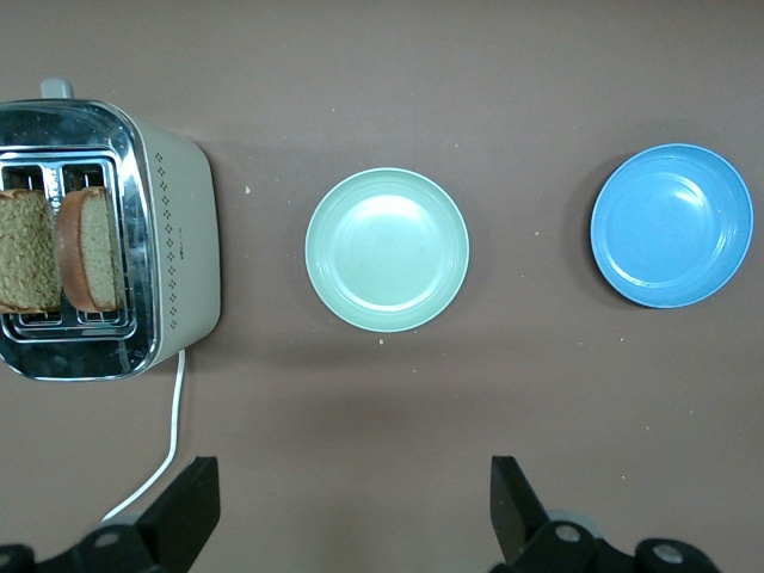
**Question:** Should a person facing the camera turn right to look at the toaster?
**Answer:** Yes.

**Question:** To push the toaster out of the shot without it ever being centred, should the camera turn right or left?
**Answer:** Right.

